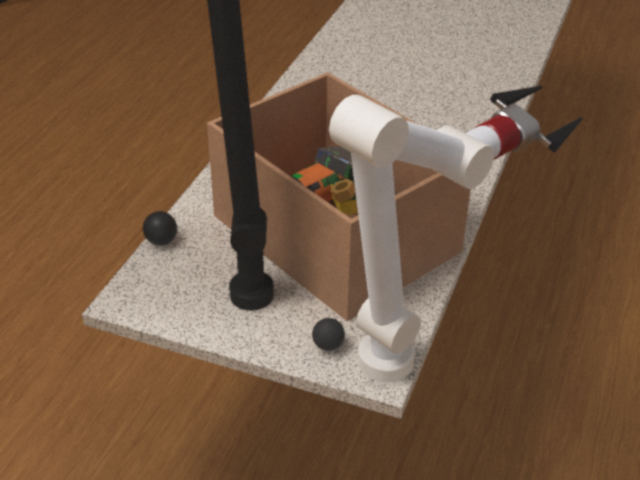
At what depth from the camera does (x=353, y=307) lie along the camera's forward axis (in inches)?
66.36

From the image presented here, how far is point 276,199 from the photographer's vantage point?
1.708 metres

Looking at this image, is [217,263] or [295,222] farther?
[217,263]

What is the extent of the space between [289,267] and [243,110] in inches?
15.64

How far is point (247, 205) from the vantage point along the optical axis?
1.581 m

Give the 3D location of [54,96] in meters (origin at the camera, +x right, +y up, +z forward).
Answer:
(-0.968, 0.523, 3.491)

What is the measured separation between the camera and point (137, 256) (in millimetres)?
1827

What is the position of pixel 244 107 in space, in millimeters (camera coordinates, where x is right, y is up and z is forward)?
(-116, 204, 1471)

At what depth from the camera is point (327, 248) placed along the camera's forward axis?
164.3 cm

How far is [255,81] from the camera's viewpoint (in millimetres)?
3590

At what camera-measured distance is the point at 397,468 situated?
2.214m

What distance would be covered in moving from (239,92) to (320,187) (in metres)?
0.478

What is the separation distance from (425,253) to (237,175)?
41.2cm

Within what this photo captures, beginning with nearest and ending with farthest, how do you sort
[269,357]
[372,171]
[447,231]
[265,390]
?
[372,171] → [269,357] → [447,231] → [265,390]

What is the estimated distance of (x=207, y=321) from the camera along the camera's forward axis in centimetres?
169.1

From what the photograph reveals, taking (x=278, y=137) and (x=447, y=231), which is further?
(x=278, y=137)

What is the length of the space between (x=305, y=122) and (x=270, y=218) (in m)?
0.294
